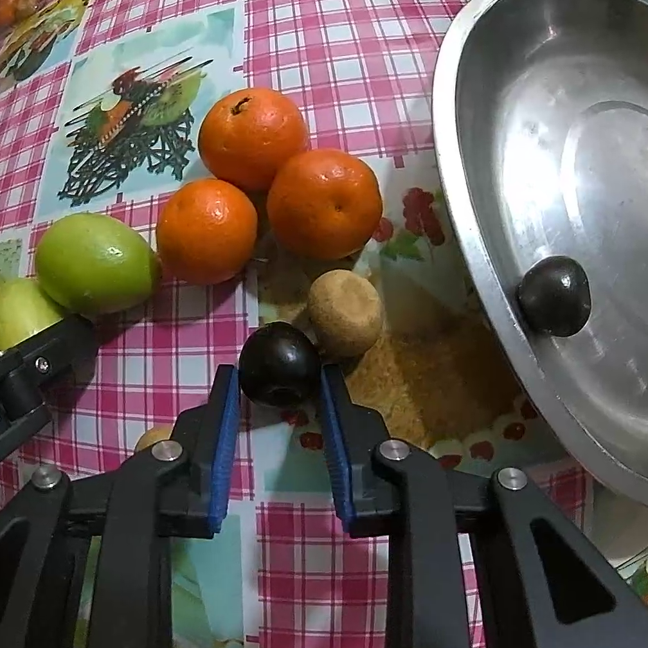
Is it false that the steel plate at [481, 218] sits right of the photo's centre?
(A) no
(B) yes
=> A
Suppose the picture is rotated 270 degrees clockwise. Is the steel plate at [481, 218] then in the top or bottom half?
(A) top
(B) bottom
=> A
